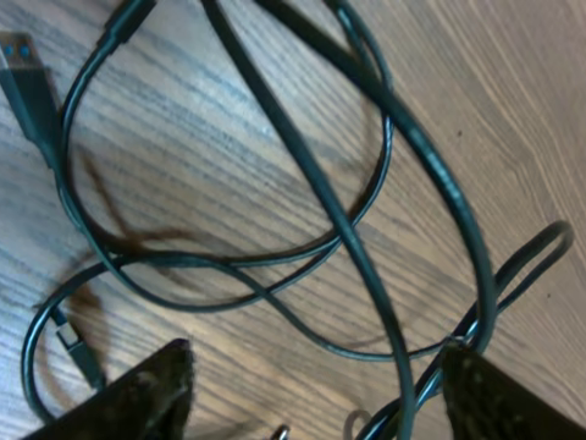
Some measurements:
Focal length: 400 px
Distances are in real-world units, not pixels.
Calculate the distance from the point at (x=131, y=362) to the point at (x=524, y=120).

0.291 meters

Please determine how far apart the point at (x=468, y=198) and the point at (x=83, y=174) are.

0.231 meters

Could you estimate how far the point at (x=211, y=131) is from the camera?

0.193 meters

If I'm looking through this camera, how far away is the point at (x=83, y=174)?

0.180 meters

